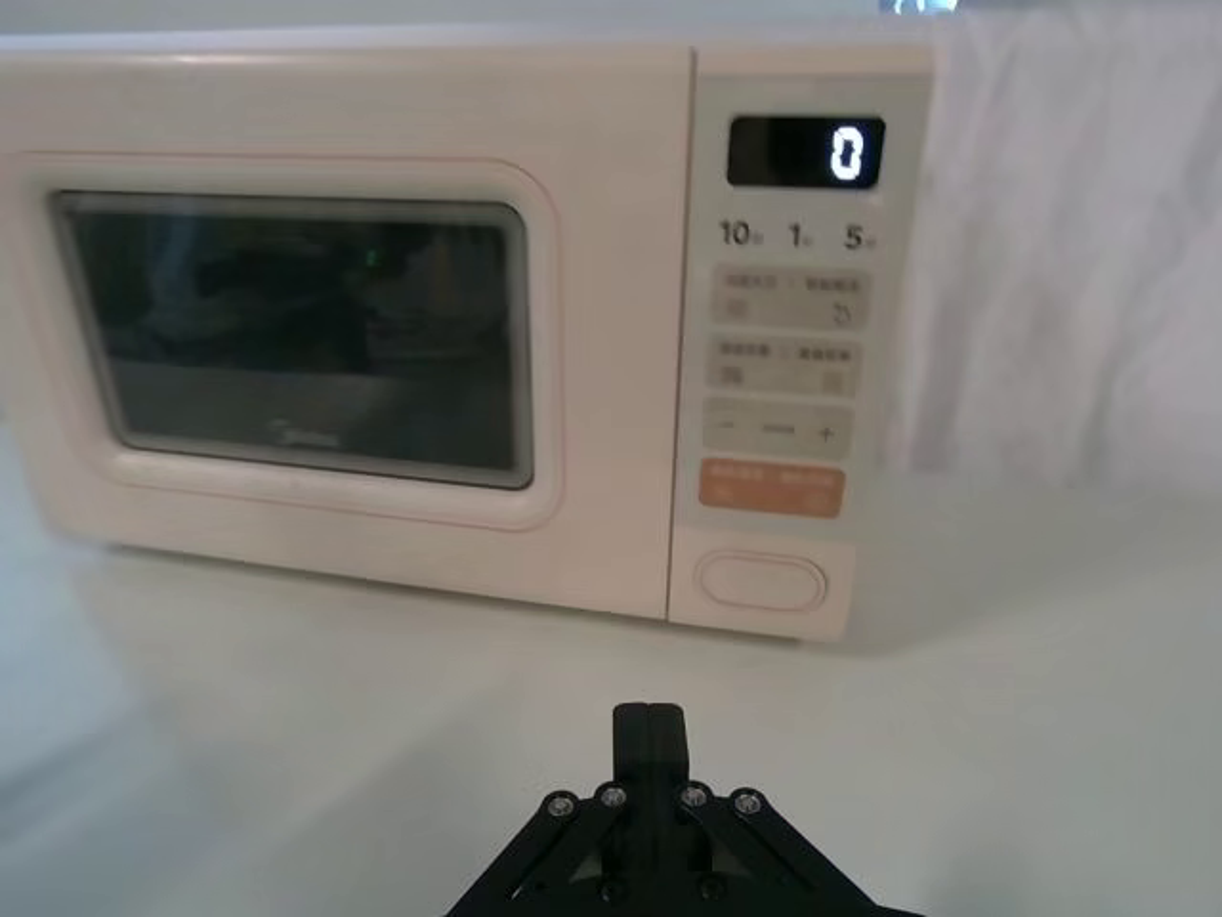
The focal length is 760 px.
The actual length of the button is close to 5.7cm.
The button lies at roughly 32.9cm from the camera.
